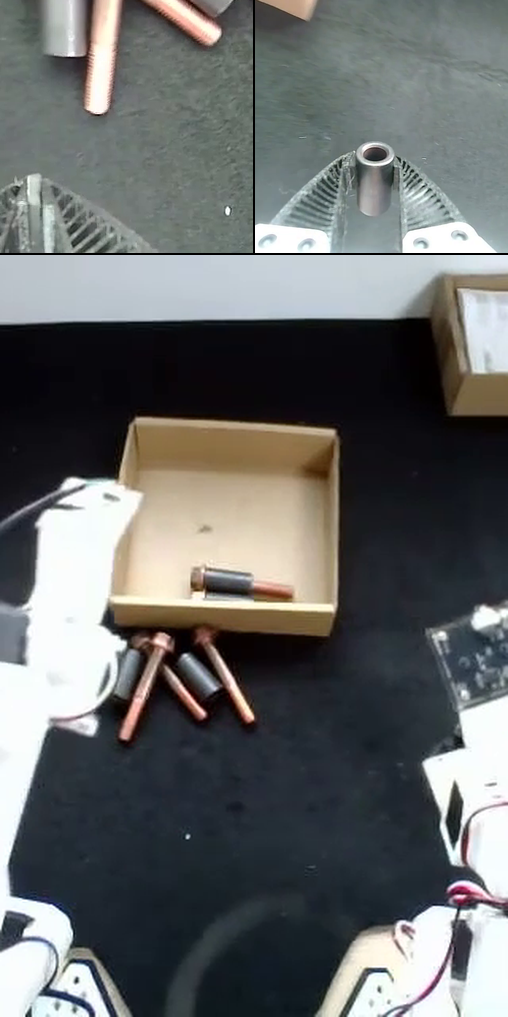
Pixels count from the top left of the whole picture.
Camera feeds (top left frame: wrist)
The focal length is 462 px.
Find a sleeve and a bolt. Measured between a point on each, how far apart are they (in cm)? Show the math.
Sleeve: pixel (64, 4), depth ≈ 16.6 cm
Bolt: pixel (106, 12), depth ≈ 16.8 cm
Offset in the image plane ≈ 1.5 cm
Depth offset = 16.8 − 16.6 = 0.2 cm
Straight-line distance = √(offset in the image plane² + depth offset²) = √(1.5² + 0.2²) = 1.5 cm
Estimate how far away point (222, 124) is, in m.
0.189
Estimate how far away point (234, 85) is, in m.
0.185
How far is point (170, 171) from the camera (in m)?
0.194
